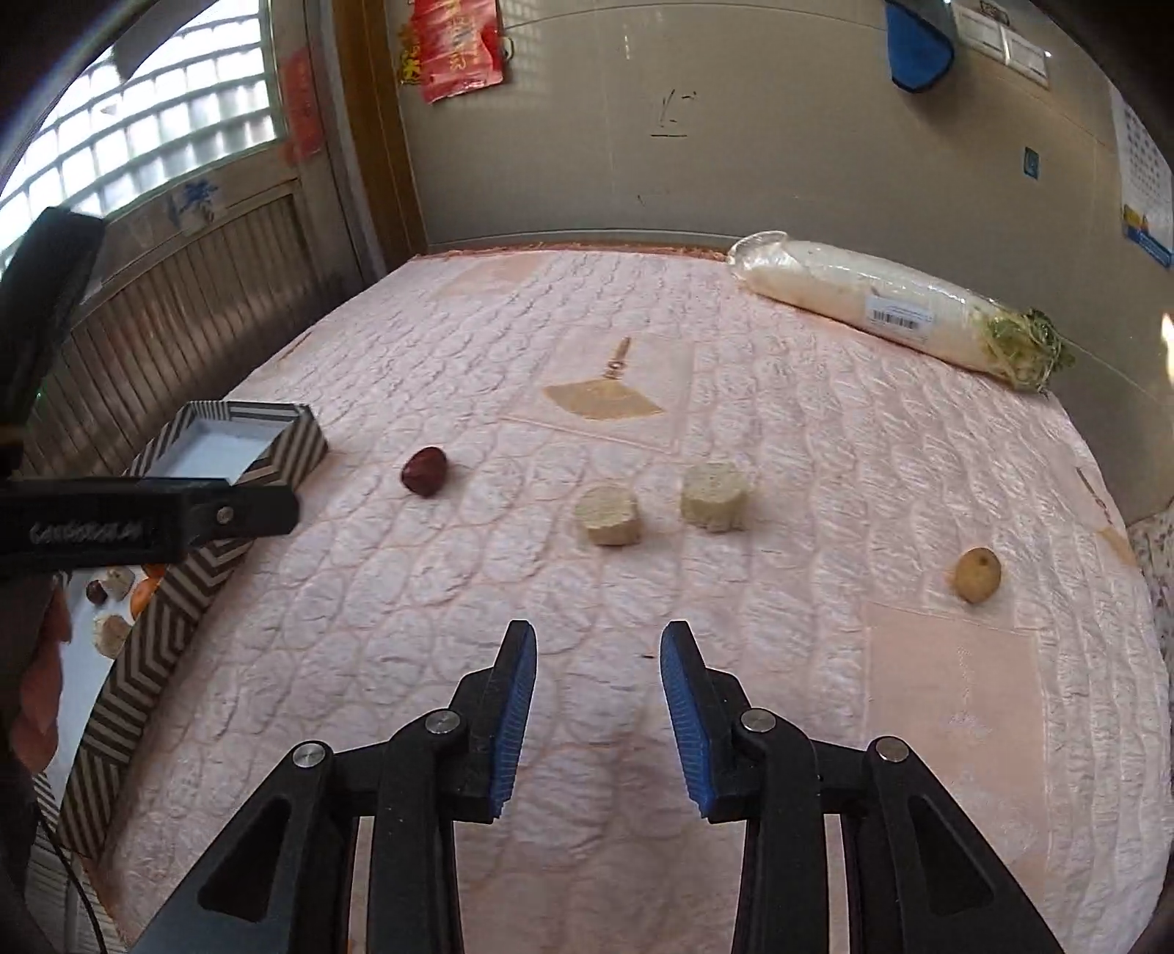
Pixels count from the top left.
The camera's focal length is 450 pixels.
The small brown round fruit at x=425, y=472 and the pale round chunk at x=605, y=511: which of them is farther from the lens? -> The small brown round fruit.
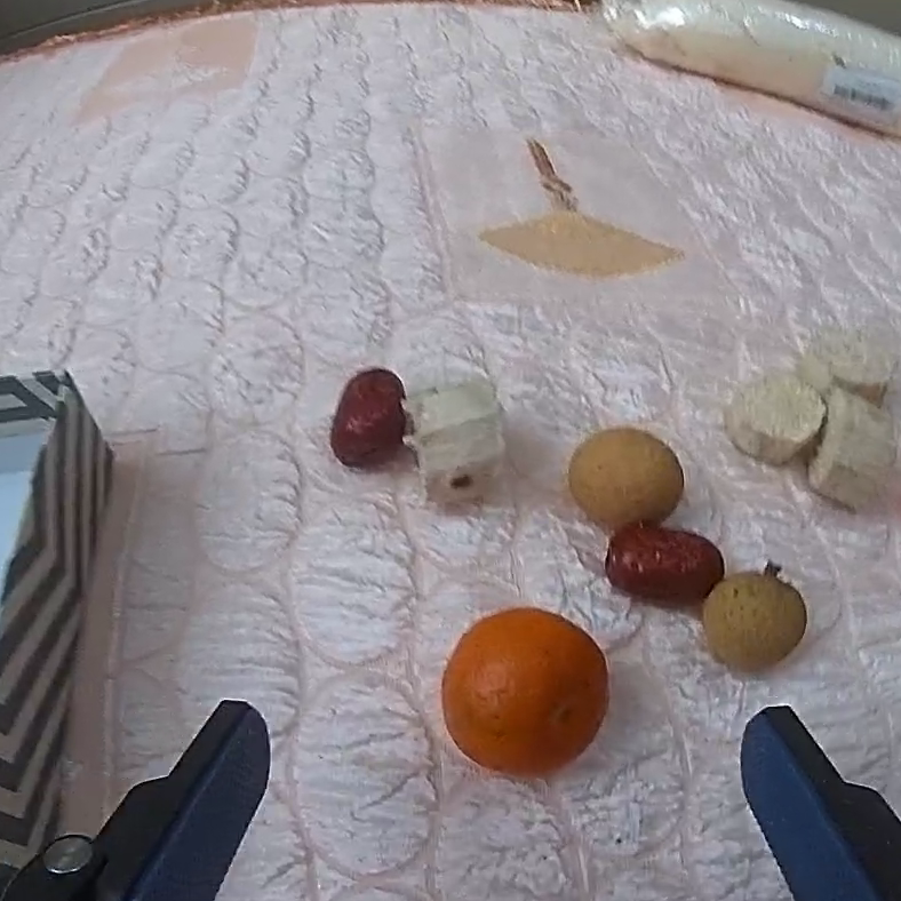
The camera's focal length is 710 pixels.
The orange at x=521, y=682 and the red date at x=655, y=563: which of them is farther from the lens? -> The red date.
